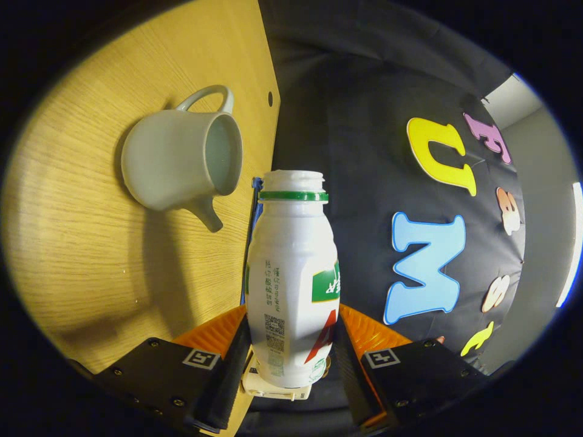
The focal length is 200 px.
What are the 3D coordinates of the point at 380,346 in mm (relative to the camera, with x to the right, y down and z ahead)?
(46, 73, 70)

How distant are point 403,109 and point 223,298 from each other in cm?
84.7

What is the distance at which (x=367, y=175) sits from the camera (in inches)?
19.91

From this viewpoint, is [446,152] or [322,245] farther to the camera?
[446,152]

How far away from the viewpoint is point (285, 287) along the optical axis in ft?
0.271

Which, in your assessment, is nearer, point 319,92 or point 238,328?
point 238,328

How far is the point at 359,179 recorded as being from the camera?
507 mm

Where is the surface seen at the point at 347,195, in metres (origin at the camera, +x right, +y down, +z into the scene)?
(0.152, -0.070, 0.505)

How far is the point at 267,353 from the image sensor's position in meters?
0.094

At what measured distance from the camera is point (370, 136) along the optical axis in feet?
1.713

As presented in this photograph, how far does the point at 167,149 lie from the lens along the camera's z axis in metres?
0.097

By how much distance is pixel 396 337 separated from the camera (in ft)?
0.247

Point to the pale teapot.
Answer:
(174,161)

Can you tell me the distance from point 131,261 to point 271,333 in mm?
144

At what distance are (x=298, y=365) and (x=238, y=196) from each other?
342mm

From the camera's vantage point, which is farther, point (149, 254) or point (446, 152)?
point (446, 152)

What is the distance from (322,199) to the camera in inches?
3.78

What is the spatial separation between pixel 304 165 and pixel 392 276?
0.429 meters

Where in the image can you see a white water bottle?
(293, 261)
